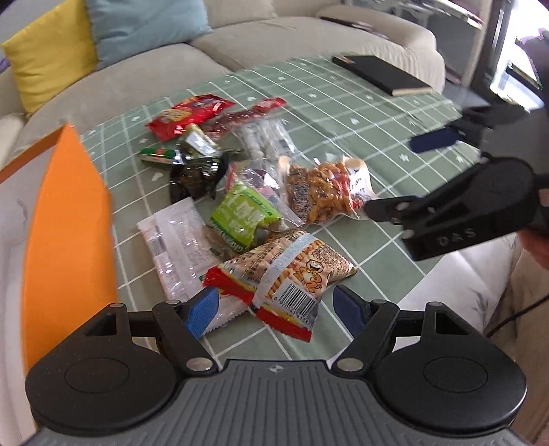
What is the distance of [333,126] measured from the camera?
0.337 meters

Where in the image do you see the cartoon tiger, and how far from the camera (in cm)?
(313, 277), 15.6 cm

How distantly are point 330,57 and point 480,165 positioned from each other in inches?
22.73

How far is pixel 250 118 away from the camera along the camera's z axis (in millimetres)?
322

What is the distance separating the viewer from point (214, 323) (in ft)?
0.601

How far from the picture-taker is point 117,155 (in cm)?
32.2

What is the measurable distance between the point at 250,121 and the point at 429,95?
0.415 metres

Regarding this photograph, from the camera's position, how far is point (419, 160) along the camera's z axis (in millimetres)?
300

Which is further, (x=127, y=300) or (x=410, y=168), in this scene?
(x=410, y=168)

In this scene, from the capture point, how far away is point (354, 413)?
4.2 centimetres

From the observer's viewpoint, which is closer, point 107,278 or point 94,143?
point 107,278

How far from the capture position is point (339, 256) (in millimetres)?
186

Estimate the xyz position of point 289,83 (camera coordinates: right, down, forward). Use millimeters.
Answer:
(26, -274, 427)

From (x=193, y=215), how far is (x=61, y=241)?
5.12 inches

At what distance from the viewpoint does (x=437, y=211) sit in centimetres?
11.7

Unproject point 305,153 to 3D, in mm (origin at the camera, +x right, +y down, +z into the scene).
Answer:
(36, -91, 301)

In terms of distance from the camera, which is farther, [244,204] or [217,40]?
[217,40]

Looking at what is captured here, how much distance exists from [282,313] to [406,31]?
121.9cm
